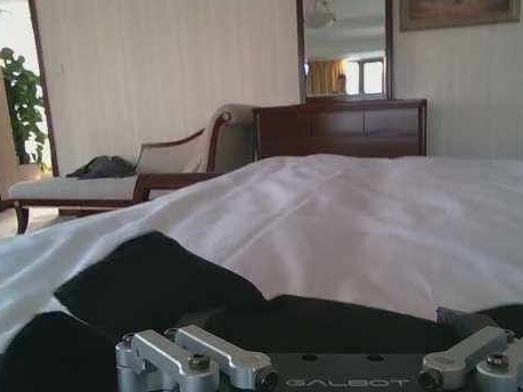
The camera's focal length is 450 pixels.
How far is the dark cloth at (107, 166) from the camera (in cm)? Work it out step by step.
Real size ≈ 43.5 cm
Edges: (77, 168), (132, 165)
Size in the image = sqrt((132 - 77)^2 + (168 - 165)^2) = 55 px
Depth = focal length * real size / size in the image = 450 * 43.5 / 55 = 355.9 cm
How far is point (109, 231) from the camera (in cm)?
53.8
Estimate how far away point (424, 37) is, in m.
3.199
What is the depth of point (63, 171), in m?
4.077
